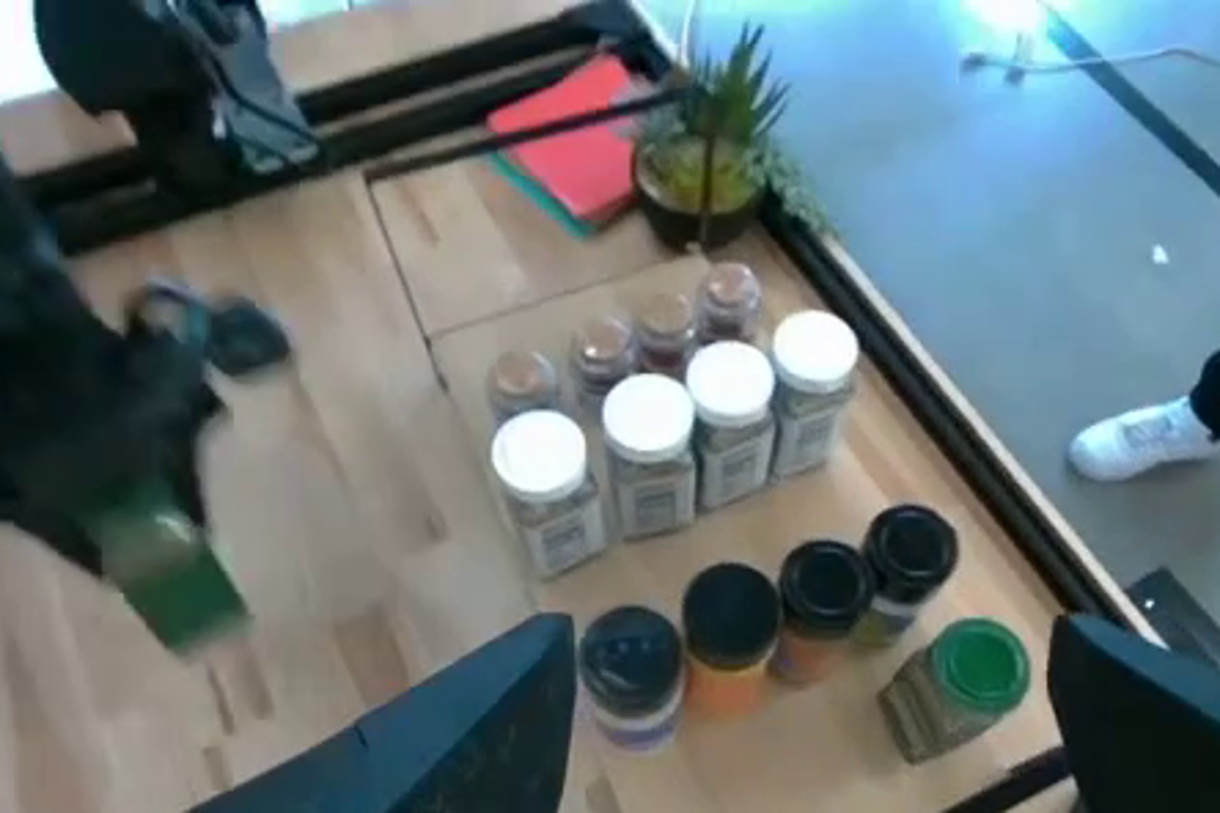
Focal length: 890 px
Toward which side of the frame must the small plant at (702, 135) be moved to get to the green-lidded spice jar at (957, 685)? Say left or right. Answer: right
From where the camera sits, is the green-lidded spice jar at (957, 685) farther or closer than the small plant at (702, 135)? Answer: closer
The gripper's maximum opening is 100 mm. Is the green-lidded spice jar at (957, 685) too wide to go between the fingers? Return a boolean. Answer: false
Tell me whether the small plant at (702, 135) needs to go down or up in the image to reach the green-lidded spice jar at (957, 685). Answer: down
